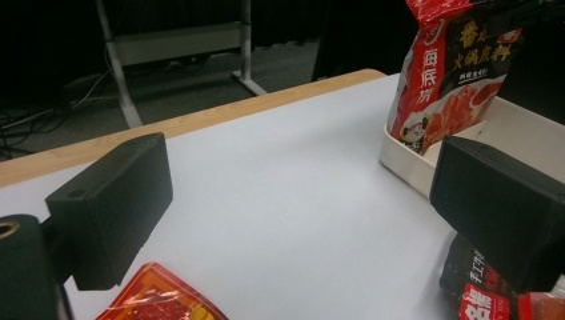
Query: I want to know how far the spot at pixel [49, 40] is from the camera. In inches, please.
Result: 61.1in
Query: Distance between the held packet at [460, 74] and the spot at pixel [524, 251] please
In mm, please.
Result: 318mm
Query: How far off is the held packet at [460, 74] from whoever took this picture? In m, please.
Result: 0.319m
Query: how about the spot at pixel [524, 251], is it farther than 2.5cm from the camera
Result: Yes
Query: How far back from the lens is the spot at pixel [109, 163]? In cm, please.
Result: 7.0cm
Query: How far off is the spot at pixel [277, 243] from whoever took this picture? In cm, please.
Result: 28.3cm
